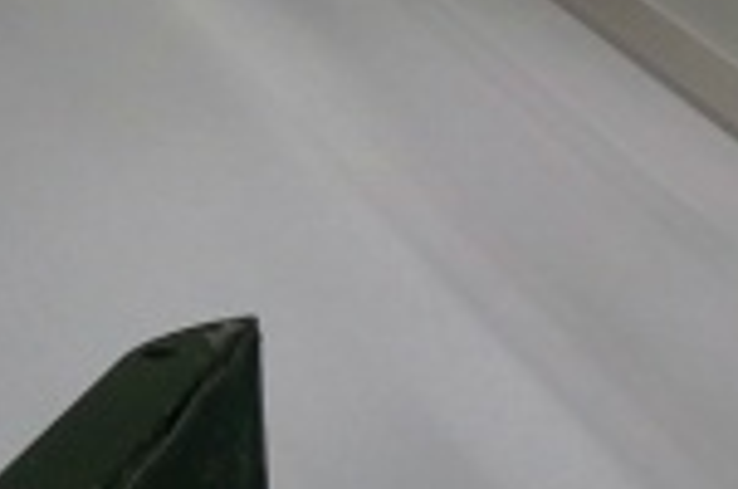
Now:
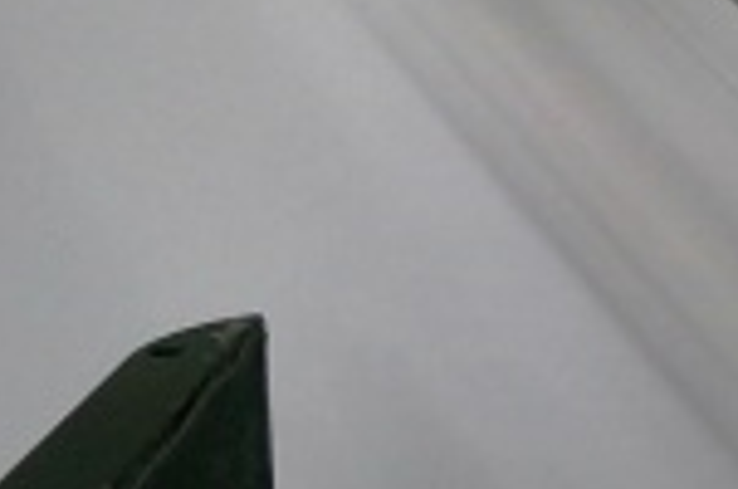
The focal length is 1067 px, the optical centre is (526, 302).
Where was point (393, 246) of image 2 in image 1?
[250, 299]
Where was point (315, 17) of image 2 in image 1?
[173, 84]
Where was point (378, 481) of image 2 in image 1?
out of view
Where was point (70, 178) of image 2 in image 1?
out of view
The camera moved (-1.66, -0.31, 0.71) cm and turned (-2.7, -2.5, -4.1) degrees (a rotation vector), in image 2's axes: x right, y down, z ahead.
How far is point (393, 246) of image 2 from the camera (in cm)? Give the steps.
Match in image 1: (250, 299)
Lens distortion: small
Corrected for the turn = (250, 299) rotated by (2.7, 2.5, 4.1) degrees = (301, 231)
Shift in x = 301 - 393 = -92 px
Pixels from centre = 301 - 526 = -225 px
Depth = (focal length * move right - pixels from centre * move ahead) / shift = (1067 * (-1.66) - (-225) * 0.71) / (-92) = (-1771.22 - (-159.75)) / (-92) = -1611.47 / (-92) = 17.5 cm
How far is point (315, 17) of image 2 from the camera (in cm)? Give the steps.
Match in image 1: (173, 84)
Lens distortion: small
Corrected for the turn = (173, 84) rotated by (2.7, 2.5, 4.1) degrees = (238, 11)
Shift in x = 238 - 315 = -77 px
Pixels from centre = 238 - 526 = -288 px
Depth = (focal length * move right - pixels from centre * move ahead) / shift = (1067 * (-1.66) - (-288) * 0.71) / (-77) = (-1771.22 - (-204.48)) / (-77) = -1566.74 / (-77) = 20.3 cm
